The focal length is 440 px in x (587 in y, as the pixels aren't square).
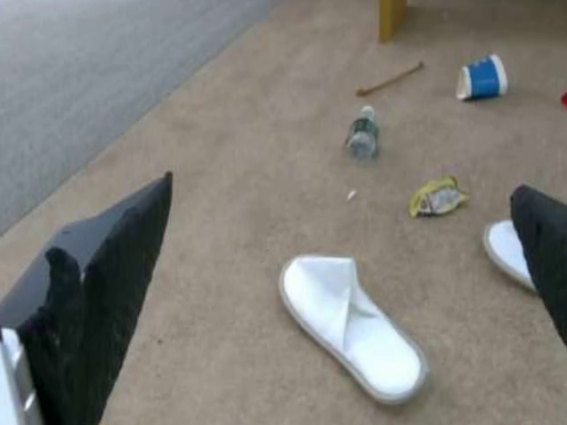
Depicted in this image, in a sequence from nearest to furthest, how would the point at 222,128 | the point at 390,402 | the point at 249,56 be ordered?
the point at 390,402 < the point at 222,128 < the point at 249,56

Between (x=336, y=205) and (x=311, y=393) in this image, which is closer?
(x=311, y=393)

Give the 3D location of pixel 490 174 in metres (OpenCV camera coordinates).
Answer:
(0.411, -0.056, 0.823)

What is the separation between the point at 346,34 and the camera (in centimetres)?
151.1

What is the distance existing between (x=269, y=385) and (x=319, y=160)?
1.516ft

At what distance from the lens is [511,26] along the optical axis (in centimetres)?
137.5

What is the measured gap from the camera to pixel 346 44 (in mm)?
1437

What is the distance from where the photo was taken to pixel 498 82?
1.02m

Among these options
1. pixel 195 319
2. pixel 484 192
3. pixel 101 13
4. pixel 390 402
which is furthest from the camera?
pixel 101 13

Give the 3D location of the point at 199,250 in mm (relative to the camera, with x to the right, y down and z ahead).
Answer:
(-147, 50, 785)

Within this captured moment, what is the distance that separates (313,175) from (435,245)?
0.29 metres

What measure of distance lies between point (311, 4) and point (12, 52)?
1.28m

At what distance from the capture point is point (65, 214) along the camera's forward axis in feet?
3.04

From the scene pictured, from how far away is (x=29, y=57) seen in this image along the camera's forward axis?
179.6cm

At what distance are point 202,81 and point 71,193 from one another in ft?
1.69

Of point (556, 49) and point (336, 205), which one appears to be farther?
point (556, 49)

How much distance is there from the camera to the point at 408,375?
52.0 cm

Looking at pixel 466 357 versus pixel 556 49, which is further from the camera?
pixel 556 49

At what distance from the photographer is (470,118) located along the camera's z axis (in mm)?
989

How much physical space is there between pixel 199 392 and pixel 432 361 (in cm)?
31.0

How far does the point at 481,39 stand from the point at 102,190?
3.801 feet

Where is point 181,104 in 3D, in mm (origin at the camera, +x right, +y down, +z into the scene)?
(-291, -235, 1256)

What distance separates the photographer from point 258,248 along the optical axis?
76.7 cm
